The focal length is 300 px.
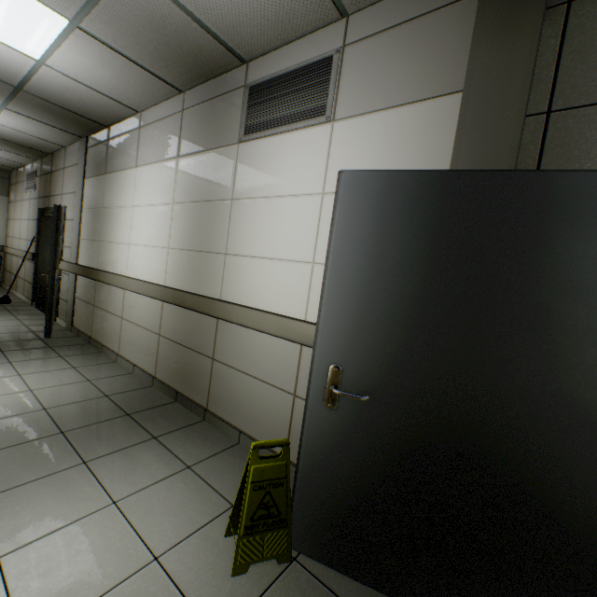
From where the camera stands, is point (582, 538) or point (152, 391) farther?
point (152, 391)

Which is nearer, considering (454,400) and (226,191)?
(454,400)

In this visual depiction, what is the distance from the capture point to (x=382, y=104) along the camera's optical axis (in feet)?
6.18

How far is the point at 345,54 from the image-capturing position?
6.73 feet

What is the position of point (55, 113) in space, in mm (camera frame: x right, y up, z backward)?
(-3415, 2602, -4195)

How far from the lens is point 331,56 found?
211 cm

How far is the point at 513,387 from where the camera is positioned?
1241 millimetres

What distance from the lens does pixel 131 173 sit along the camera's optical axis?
3.97 meters

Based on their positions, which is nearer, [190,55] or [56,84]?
[190,55]

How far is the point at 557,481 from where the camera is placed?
3.92 ft

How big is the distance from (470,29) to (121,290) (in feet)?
14.3

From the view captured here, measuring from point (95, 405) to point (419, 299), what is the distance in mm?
3109

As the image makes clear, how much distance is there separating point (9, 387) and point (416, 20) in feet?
15.0

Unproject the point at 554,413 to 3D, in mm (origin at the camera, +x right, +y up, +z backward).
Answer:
(1023, -460, -1192)

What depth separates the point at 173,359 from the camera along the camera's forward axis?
326 cm

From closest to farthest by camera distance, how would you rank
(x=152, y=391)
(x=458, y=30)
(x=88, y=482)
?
1. (x=458, y=30)
2. (x=88, y=482)
3. (x=152, y=391)

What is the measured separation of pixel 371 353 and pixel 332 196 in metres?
1.18

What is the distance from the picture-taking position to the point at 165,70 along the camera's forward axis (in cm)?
289

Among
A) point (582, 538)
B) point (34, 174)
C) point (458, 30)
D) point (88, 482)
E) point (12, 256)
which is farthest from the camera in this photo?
point (12, 256)

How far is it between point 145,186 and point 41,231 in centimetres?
473

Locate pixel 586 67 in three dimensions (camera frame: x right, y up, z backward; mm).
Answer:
(1273, 1021, -1320)

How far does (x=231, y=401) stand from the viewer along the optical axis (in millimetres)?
2678

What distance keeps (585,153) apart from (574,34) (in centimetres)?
55
